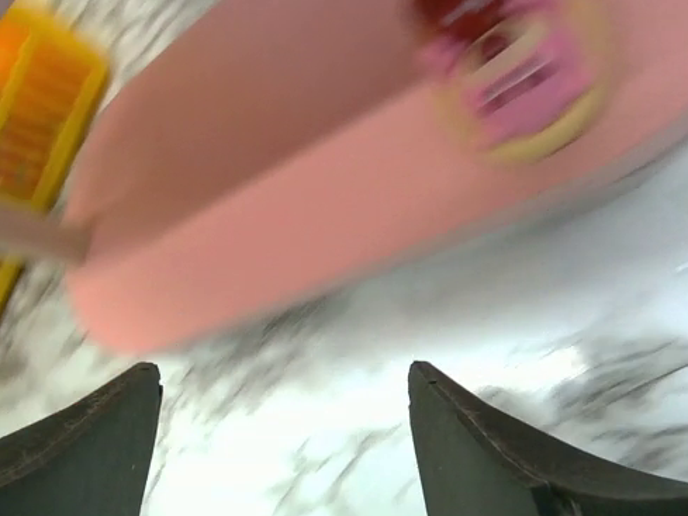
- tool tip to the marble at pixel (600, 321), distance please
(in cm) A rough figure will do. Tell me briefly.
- About 12 cm from the marble at pixel (600, 321).
